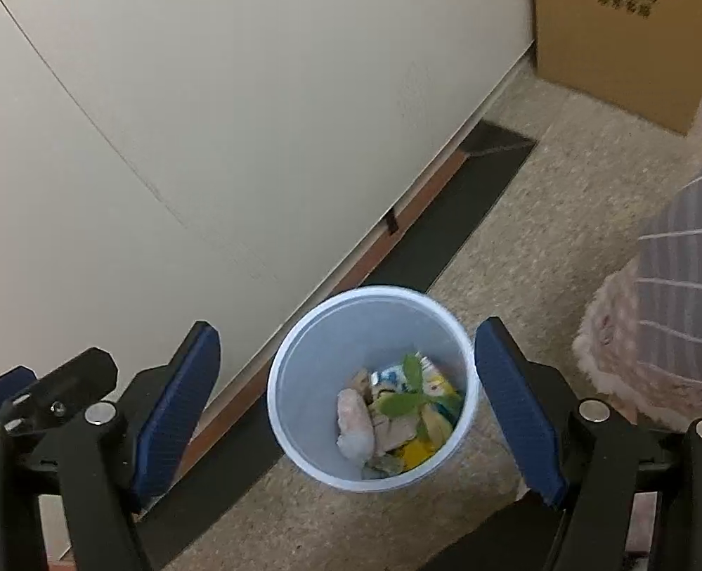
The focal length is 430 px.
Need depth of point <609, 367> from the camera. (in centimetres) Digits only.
44
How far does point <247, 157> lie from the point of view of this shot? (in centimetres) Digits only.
51
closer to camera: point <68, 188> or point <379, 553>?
point <68, 188>
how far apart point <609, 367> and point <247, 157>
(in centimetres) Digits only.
51
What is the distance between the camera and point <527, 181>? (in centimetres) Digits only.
83
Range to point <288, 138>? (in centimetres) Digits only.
54
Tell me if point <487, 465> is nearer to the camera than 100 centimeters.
Yep
